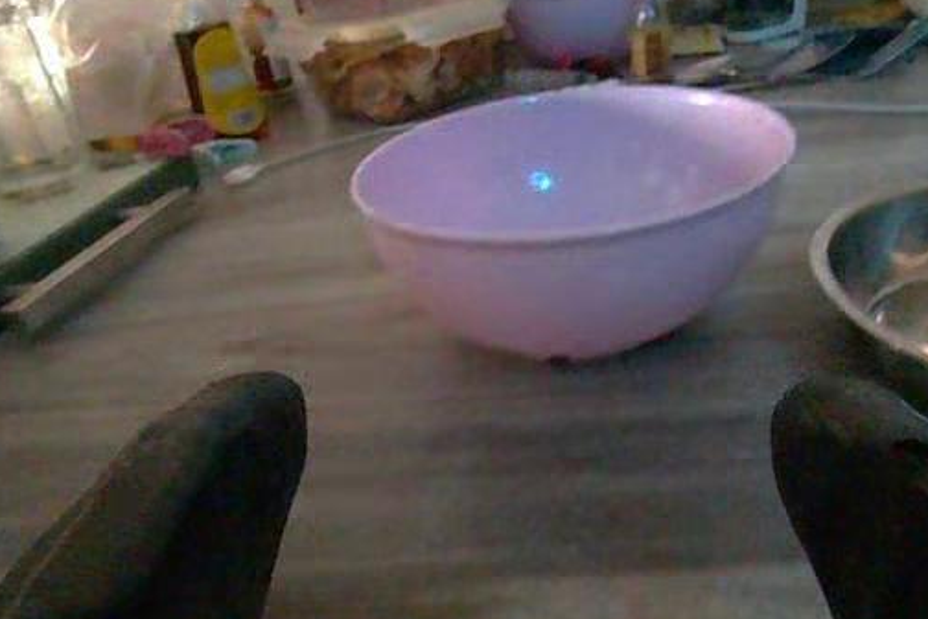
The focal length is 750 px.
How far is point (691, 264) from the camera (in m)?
0.216
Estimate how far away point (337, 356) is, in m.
0.284
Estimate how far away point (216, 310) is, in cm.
33.3
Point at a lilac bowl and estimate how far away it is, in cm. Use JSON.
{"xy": [573, 214], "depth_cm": 30.1}
